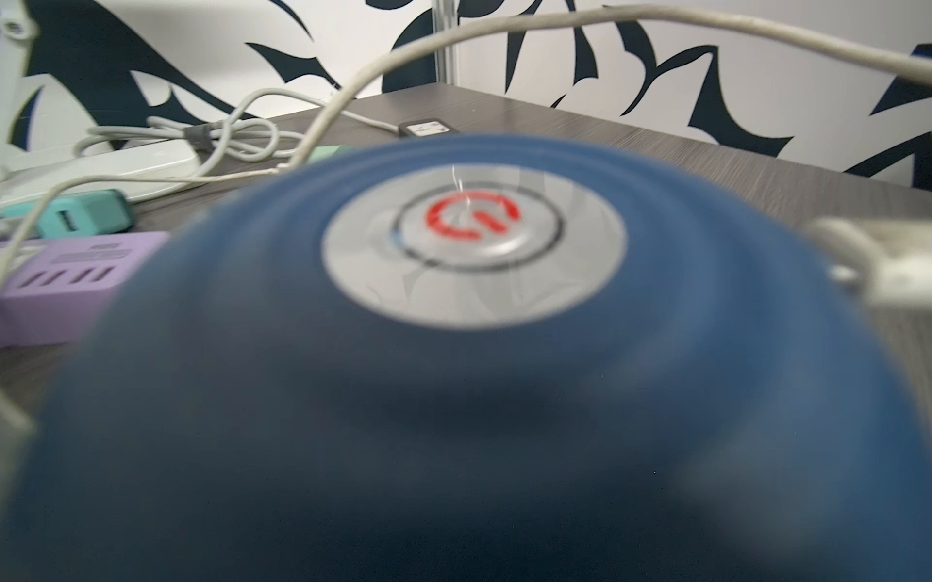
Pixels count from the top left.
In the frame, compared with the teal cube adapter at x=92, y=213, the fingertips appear lower.
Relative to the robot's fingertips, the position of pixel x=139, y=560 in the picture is lower.
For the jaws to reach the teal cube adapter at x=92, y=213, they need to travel 0.26 m left, 0.03 m up and 0.15 m forward.
